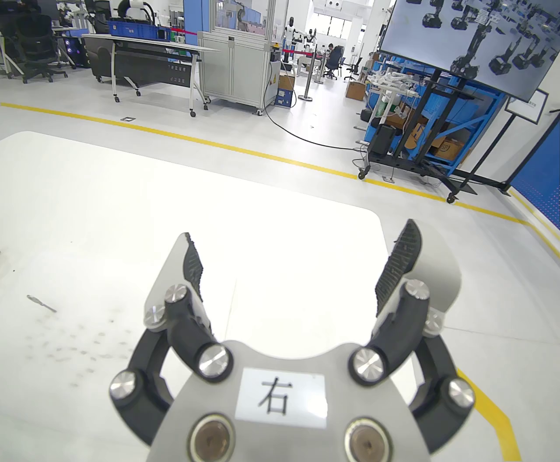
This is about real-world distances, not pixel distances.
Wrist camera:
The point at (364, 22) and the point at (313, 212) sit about 7271 mm from each other.
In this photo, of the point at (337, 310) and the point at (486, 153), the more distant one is the point at (486, 153).
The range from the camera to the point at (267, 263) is 353 mm.
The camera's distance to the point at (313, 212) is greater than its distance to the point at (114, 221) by 116 mm.
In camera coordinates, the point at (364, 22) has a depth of 5120 mm.
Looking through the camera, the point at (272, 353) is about 259 mm away.
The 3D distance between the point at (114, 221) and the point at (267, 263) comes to 287 mm.
